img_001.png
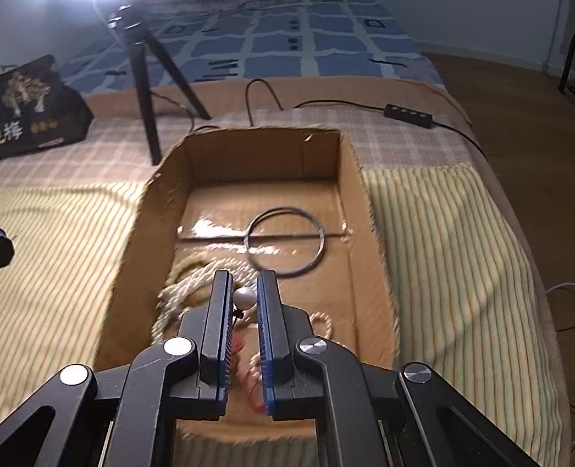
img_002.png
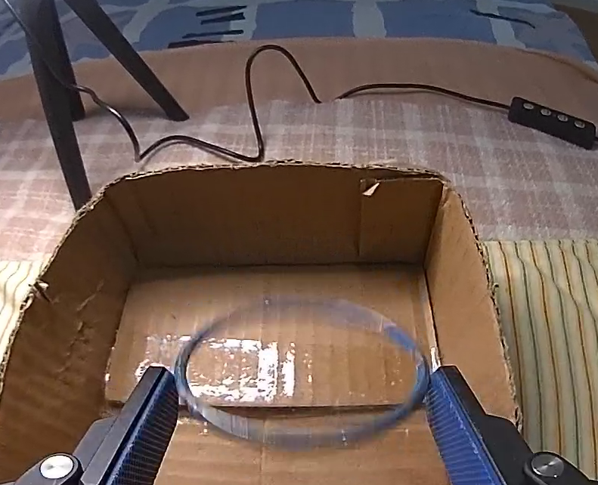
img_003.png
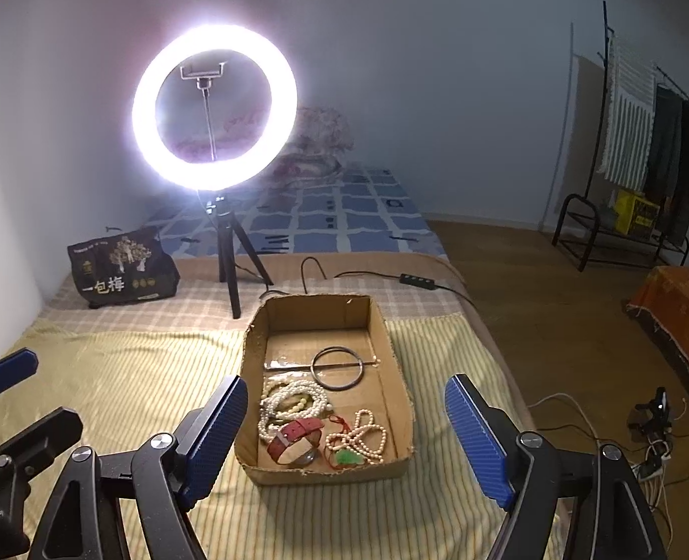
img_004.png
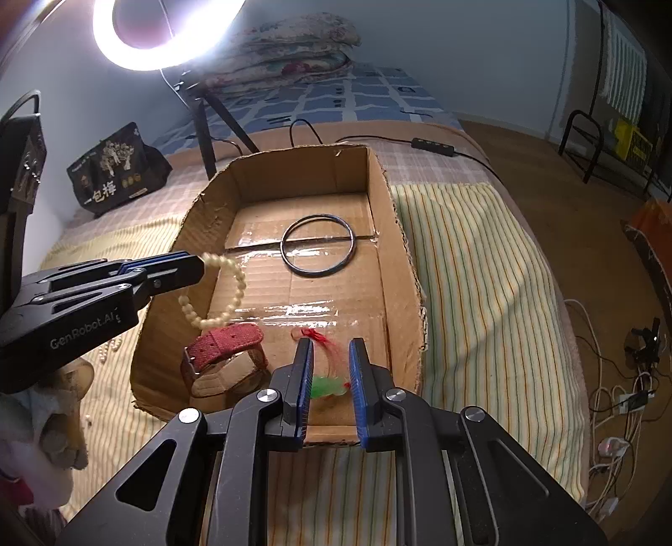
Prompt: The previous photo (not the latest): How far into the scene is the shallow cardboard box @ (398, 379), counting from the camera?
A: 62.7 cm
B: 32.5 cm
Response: B

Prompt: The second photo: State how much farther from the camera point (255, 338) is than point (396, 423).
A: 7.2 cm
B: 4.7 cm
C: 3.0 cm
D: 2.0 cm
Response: C

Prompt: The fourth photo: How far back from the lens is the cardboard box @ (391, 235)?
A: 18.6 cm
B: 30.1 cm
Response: A

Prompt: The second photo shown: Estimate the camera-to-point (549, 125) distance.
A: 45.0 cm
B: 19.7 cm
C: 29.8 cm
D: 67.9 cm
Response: C

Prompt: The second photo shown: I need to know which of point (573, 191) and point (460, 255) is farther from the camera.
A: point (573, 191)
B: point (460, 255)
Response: A

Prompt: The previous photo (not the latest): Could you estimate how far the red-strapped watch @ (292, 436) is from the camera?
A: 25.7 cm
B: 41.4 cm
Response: A

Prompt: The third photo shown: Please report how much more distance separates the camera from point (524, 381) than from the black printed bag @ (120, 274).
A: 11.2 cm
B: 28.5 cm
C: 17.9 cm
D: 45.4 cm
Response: B

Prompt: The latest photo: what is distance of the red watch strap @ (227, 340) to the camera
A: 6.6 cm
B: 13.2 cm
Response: B

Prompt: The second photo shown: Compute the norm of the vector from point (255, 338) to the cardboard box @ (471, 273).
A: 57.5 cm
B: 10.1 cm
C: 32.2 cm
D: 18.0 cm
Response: B

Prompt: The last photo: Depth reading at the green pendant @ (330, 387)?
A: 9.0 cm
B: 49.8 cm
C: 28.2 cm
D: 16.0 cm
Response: D

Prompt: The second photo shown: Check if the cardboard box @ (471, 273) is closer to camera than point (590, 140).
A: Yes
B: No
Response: A

